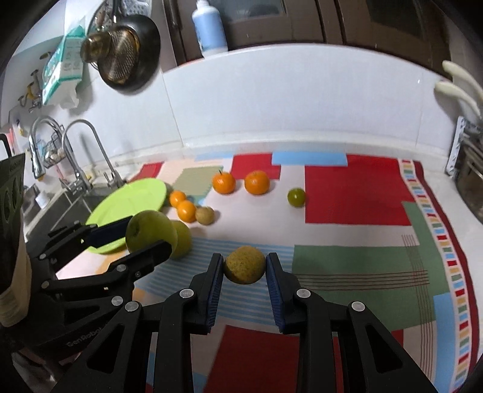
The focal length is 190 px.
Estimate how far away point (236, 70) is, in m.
0.300
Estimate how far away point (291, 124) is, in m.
0.356
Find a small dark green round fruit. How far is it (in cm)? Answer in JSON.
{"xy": [295, 197], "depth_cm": 26.2}
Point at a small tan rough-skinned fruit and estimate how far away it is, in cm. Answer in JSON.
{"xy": [244, 266], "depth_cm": 10.5}
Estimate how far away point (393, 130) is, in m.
0.284
